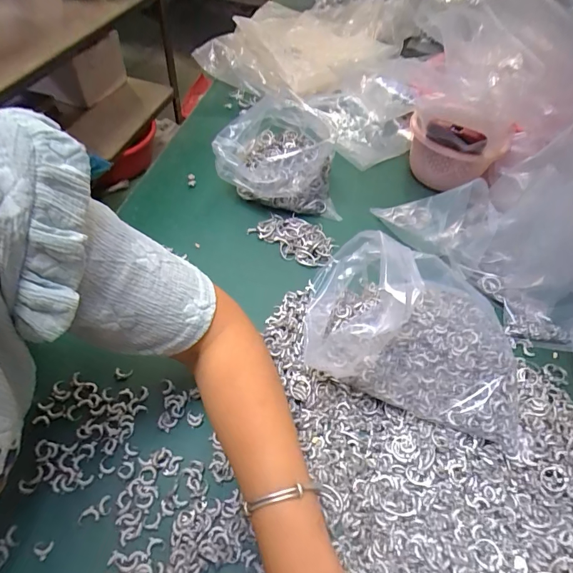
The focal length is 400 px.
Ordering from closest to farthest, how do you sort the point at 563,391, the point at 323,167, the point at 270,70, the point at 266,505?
the point at 266,505 → the point at 563,391 → the point at 323,167 → the point at 270,70

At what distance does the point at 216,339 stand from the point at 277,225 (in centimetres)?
26.1

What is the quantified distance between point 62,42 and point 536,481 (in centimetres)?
169.3

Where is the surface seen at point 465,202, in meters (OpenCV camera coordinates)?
(0.244, -0.114, 0.542)

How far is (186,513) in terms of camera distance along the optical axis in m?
0.328

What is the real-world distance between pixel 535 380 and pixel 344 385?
0.213 metres

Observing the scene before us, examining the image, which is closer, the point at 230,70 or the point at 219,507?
the point at 219,507

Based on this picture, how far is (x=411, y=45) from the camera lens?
90.0cm

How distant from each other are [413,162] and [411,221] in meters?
0.102

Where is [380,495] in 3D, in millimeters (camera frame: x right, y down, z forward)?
(81, 178, 339)

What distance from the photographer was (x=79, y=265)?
0.227 m

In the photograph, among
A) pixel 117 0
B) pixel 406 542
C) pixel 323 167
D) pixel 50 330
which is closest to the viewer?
pixel 50 330

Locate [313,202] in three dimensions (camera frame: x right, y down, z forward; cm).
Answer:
(3.9, -11.9, 56.5)

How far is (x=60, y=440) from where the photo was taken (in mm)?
353

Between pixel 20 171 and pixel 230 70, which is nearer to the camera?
pixel 20 171

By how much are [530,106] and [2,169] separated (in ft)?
2.309

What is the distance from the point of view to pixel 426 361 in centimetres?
38.3

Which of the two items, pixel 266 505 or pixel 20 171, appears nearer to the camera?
pixel 20 171

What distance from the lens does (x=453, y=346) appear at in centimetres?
38.5

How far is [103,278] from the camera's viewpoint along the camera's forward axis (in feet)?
0.834

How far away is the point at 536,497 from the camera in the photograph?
0.358 meters

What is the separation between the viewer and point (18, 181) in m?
0.198

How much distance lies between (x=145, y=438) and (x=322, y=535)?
17.9 centimetres
